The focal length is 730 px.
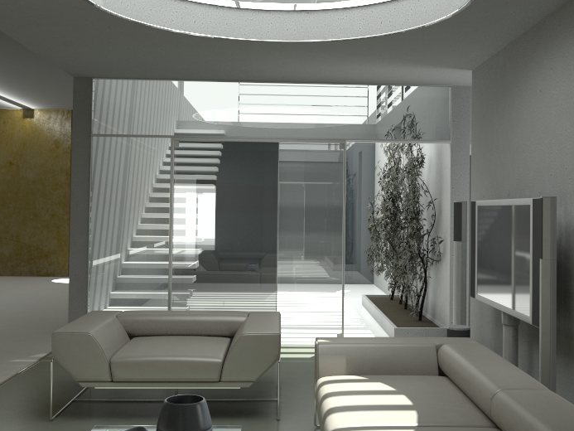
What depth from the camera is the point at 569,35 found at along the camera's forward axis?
4443 mm

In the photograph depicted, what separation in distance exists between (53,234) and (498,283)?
11313mm

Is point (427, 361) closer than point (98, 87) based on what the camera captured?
Yes

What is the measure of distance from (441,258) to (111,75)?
3.97 meters

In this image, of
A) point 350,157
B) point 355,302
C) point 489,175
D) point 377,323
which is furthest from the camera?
point 350,157

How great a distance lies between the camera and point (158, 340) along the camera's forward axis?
5360 millimetres

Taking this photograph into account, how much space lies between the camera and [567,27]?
176 inches

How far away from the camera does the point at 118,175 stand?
298 inches

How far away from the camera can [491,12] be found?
4.76 meters

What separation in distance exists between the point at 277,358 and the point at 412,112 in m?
3.67

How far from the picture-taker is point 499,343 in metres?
5.86

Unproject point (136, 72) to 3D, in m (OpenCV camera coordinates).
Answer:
(-1.47, -1.40, 7.22)

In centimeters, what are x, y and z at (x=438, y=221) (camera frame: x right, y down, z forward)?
(170, 7, 816)

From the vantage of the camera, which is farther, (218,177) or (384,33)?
(218,177)

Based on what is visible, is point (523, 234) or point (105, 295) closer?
point (523, 234)

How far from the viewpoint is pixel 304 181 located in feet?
24.8

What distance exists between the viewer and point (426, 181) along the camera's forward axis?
8.88m

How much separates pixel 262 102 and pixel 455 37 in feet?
8.49

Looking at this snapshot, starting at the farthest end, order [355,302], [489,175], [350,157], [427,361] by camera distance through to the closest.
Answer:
1. [350,157]
2. [355,302]
3. [489,175]
4. [427,361]

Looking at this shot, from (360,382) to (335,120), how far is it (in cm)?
398

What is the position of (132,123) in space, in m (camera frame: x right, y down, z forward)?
(-1.57, -0.94, 7.56)

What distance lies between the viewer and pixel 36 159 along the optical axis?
48.1 feet

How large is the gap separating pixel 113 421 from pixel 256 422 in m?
0.92
